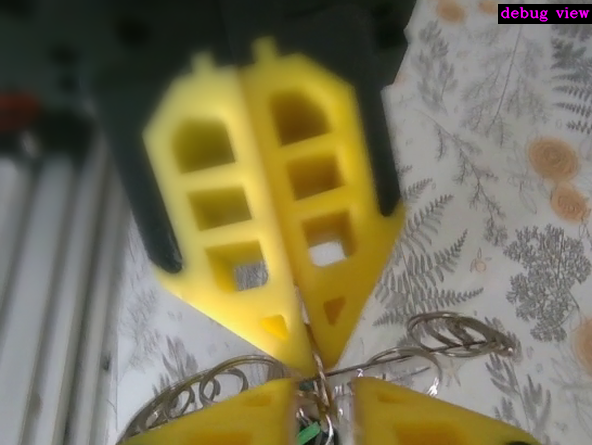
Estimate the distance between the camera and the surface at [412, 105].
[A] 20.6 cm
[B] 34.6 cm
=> B
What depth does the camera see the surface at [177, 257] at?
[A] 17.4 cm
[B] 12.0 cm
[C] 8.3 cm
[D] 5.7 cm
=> C
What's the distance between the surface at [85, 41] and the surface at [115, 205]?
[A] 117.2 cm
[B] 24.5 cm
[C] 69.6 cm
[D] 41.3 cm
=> B
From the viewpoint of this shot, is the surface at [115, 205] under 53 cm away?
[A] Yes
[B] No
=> A
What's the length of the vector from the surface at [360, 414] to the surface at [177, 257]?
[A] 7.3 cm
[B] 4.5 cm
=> B
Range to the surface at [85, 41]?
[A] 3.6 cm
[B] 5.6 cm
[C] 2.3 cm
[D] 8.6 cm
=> D
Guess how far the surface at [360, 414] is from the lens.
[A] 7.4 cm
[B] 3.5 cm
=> A
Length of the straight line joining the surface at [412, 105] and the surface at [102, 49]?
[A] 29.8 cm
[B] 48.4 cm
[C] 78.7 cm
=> A
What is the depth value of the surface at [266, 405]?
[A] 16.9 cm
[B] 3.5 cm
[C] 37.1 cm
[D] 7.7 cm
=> D
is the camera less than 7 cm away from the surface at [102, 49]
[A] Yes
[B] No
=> B
